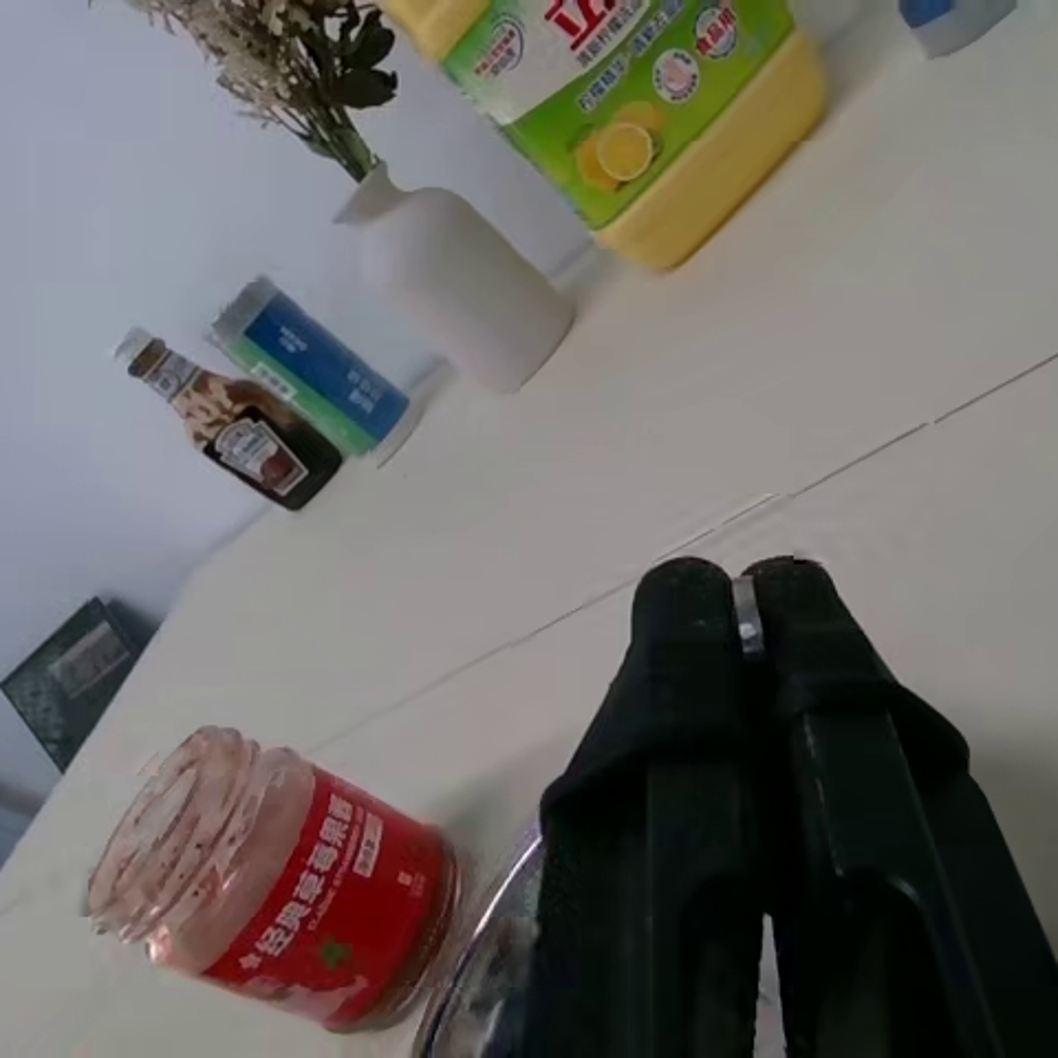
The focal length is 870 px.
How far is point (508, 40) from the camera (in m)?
0.40
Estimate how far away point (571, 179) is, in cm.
43.1
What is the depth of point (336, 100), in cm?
46.7
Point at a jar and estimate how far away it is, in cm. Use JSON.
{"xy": [272, 882], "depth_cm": 22.5}
